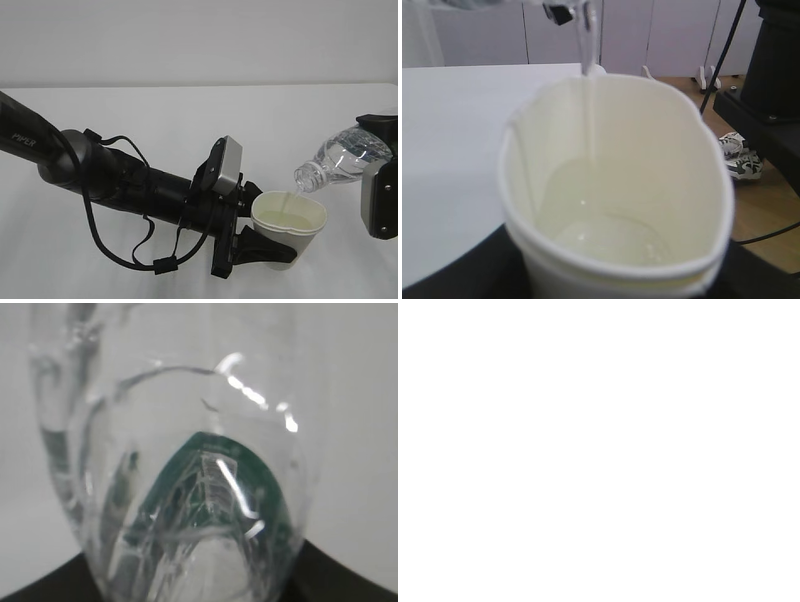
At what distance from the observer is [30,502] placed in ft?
0.92

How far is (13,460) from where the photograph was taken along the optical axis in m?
0.26

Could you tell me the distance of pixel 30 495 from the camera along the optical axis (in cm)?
27.9

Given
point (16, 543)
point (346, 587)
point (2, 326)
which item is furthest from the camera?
point (16, 543)

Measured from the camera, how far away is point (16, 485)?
0.26m

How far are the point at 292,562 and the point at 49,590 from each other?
0.05 metres

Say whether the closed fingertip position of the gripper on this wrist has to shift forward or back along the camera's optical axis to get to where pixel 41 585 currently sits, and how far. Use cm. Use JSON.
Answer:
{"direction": "back", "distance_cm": 5.8}

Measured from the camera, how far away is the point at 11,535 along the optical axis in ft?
0.87

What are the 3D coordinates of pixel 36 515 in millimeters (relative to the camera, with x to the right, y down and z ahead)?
(-155, 70, 291)

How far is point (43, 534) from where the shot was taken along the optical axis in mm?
304

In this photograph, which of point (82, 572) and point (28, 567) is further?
point (28, 567)

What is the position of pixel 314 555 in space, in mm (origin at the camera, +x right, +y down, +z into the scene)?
(29, 28, 77)

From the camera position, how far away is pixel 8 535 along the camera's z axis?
263 mm

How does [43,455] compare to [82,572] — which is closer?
[82,572]

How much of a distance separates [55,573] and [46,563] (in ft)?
0.95

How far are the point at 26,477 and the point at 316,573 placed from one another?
27.3 cm

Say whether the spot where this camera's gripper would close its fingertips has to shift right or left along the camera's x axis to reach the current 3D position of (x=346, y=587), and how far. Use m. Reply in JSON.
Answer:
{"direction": "right", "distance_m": 0.030}

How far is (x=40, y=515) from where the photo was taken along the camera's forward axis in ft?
0.97

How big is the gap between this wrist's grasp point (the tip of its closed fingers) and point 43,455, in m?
0.22

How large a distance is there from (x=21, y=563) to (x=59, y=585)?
0.27 meters

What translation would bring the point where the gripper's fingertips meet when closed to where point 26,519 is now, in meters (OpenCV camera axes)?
(-0.157, 0.045, 0.159)

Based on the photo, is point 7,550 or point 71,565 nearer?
point 71,565

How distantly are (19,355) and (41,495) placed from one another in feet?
0.42

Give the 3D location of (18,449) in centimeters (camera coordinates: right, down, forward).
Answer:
(-15.4, 0.8, 26.1)

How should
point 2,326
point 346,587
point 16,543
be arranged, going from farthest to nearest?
1. point 16,543
2. point 2,326
3. point 346,587

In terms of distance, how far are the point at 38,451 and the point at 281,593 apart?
0.885 ft

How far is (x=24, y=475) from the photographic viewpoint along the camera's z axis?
0.27 meters
